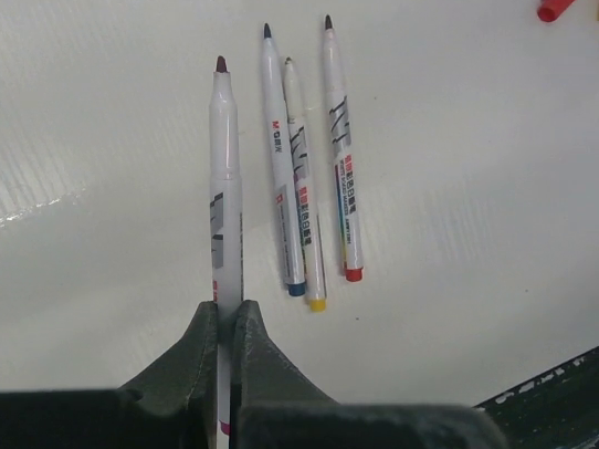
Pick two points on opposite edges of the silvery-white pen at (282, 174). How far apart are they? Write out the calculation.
Physical size ~ 13.5 cm
Opposite edges: (265, 23), (296, 296)
Apparent size = sqrt((296 - 265)**2 + (296 - 23)**2) = 275 px
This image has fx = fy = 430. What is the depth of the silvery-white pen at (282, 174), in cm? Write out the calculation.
Depth = focal length * physical size / apparent size = 430 * 13.5 / 275 = 21.1 cm
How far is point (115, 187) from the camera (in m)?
0.204
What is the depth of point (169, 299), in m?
0.220
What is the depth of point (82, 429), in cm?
3.2
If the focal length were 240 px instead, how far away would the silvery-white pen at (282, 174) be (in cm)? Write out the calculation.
Depth = focal length * physical size / apparent size = 240 * 13.5 / 275 = 11.8 cm
